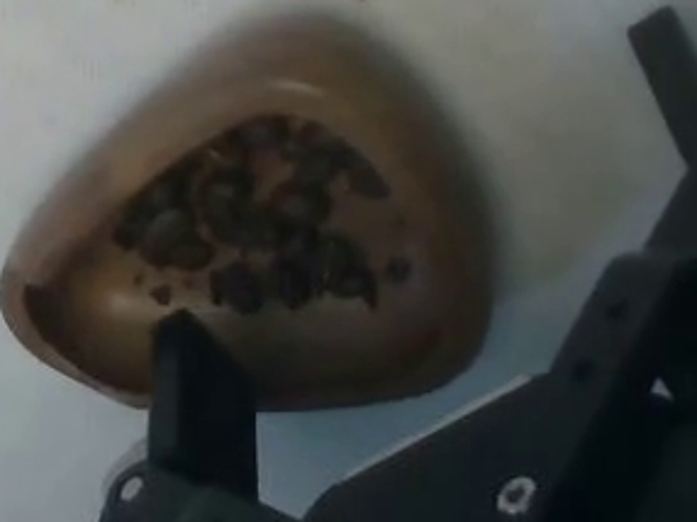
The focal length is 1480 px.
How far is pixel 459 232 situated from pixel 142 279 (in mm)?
66

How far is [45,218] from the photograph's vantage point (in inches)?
10.70

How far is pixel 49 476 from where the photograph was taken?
0.336 meters

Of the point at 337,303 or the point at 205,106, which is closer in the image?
the point at 205,106

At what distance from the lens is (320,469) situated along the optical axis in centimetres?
32.4

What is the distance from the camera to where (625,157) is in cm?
27.0

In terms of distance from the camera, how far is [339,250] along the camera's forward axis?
0.921 ft

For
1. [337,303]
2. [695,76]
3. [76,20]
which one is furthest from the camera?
[337,303]

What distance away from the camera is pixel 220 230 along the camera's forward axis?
0.920ft

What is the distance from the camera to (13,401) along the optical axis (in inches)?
12.73

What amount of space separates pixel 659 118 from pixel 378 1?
5.3cm

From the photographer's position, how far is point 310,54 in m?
0.251

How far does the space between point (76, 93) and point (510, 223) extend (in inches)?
3.30

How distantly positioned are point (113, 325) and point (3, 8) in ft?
0.215

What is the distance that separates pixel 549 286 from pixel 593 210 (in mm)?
19

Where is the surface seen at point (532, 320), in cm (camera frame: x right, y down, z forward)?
(3.6, 1.2, 29.4)

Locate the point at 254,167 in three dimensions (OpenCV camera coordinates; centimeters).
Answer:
(-1.7, -1.7, 27.2)

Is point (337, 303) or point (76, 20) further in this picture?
point (337, 303)

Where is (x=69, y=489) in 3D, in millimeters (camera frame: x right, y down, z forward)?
(-65, 53, 338)

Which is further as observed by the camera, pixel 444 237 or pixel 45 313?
pixel 45 313

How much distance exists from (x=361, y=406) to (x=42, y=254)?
6.9cm

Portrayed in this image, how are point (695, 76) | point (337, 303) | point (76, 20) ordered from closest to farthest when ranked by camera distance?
point (695, 76)
point (76, 20)
point (337, 303)

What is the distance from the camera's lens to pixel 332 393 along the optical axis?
29.0cm
